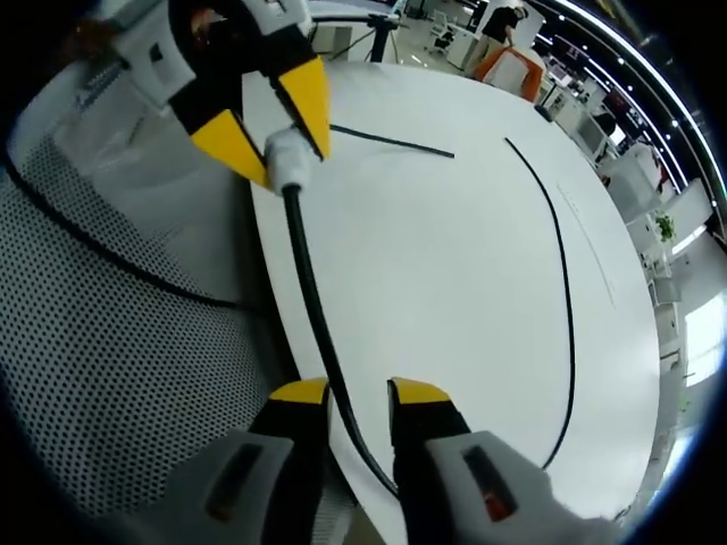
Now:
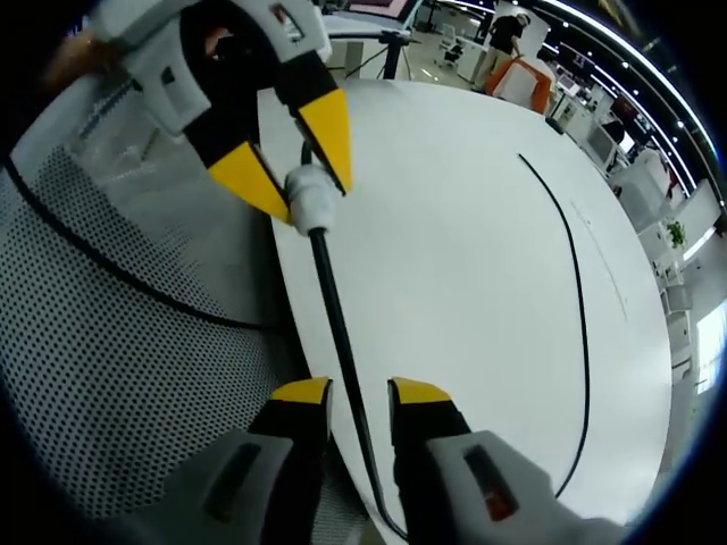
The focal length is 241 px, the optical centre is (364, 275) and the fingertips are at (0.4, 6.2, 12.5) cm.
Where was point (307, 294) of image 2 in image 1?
[288, 276]
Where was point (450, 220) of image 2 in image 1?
[434, 201]
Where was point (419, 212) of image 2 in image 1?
[403, 192]
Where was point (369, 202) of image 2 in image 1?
[353, 181]
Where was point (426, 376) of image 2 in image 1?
[418, 372]
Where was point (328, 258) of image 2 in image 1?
[301, 220]
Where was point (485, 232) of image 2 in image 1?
[469, 213]
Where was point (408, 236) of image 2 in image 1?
[391, 215]
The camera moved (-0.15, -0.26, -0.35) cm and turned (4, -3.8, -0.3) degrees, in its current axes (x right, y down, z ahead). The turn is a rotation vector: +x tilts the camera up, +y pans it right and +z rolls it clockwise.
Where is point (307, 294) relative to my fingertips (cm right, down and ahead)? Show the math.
In image 1: (288, 276)
Lens distortion: small
Without the rotation = (288, 276) rotated by (-4, 3.8, 0.3) degrees = (305, 292)
Parallax in x = 305 - 307 = -2 px, too small to triangulate
Depth by eye ~ 20.8 cm
Right of the camera ~ -5.1 cm
Down from the camera ~ 1.7 cm
From the fingertips = (right, down, depth) - fingertips = (-5.1, 1.7, 20.8) - (0.4, 6.2, 12.5) = (-5.5, -4.5, 8.3) cm
Between the fingers? no
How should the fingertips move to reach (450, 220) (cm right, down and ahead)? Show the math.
In image 1: (434, 201)
Lens distortion: small
Without the rotation = (434, 201) rotated by (-4, 3.8, 0.3) degrees = (451, 218)
Parallax in y = 218 - 220 = -2 px, too small to triangulate
Depth by eye ~ 26.7 cm
Right of the camera ~ 10.2 cm
Down from the camera ~ -6.5 cm
From the fingertips = (right, down, depth) - fingertips = (10.2, -6.5, 26.7) - (0.4, 6.2, 12.5) = (9.8, -12.7, 14.2) cm
Between the fingers? no
